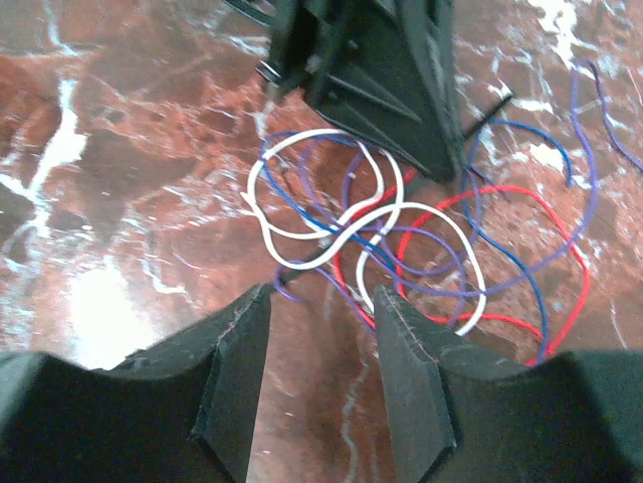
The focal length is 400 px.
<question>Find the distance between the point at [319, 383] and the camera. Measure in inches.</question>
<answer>Somewhere near 7.3 inches.</answer>
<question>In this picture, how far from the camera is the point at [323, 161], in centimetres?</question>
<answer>23.2 centimetres, roughly.</answer>
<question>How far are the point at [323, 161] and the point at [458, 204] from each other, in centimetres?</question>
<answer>It comes to 8.2 centimetres.</answer>
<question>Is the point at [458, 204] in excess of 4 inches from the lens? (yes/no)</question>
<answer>yes</answer>
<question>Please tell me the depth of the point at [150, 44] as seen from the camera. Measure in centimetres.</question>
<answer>26.3 centimetres from the camera.</answer>
